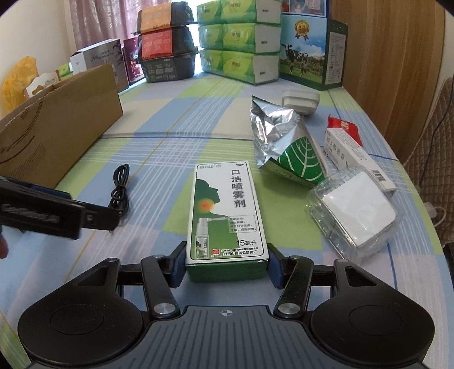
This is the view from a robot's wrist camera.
Question: If you stood beside the camera facing the same way as the lens, which side is the cardboard box seen at 49,131 on, right or left?
Answer: left

Question: If the robot shifts sideways to the camera's right, does it go away from or toward the cardboard box seen at 49,131?
Answer: away from

